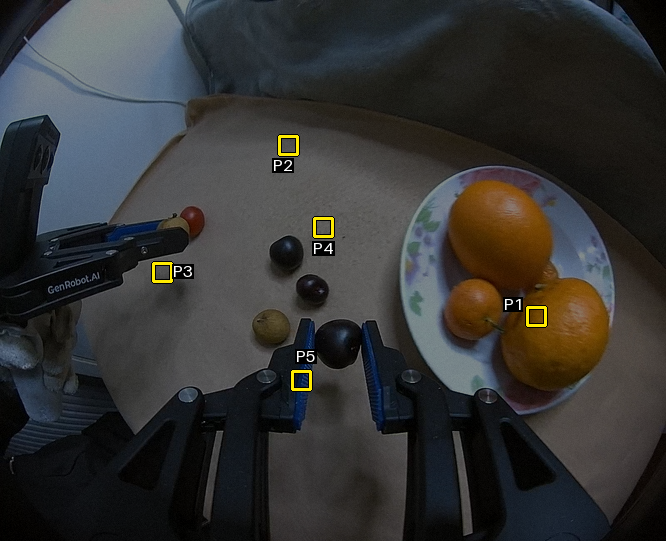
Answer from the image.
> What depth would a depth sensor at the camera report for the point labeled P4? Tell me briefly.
Approximately 21.4 cm.
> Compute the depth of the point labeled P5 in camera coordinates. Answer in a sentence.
It's roughly 7.8 cm from the lens.
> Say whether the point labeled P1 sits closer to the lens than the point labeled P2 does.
yes
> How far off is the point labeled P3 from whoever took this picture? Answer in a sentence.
It's about 24.1 cm away.
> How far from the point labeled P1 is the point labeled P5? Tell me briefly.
Just about 11.7 cm.
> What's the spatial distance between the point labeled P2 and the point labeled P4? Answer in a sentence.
I get 12.4 cm.
